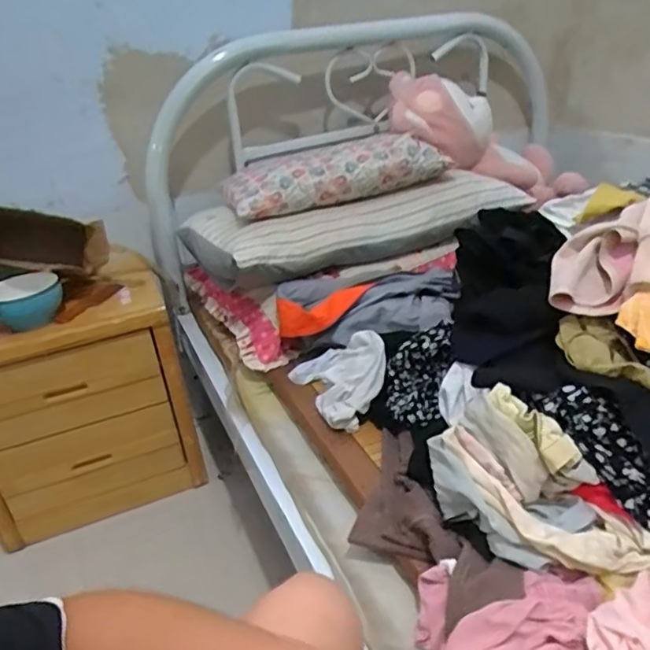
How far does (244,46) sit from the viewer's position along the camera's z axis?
1198mm

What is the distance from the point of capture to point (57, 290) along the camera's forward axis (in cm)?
110.6

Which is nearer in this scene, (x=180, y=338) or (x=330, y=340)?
(x=330, y=340)

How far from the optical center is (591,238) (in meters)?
0.724

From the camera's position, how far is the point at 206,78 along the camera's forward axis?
1208mm

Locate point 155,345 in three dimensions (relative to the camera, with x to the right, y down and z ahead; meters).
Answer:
(-0.352, 0.043, 1.183)

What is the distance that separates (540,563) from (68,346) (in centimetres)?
91.5

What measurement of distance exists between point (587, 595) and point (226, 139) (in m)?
1.261

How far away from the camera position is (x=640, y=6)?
1.575 m

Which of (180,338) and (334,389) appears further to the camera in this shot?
(180,338)

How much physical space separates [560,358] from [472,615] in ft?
1.104

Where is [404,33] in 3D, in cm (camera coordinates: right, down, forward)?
(19.8, -72.2, 141.3)

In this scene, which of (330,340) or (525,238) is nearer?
(525,238)

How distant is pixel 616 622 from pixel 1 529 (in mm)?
1228

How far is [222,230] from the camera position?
3.760ft

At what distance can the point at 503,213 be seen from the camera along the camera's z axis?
2.757ft

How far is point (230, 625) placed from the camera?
320 millimetres

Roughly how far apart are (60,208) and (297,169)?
0.604m

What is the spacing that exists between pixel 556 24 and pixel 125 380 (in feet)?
5.248

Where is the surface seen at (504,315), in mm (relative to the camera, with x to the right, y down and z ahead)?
(239, -12, 758)

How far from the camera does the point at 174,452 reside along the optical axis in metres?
1.340

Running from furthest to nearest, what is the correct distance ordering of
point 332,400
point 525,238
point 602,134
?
point 602,134 → point 332,400 → point 525,238

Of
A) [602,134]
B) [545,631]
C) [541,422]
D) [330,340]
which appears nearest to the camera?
[545,631]
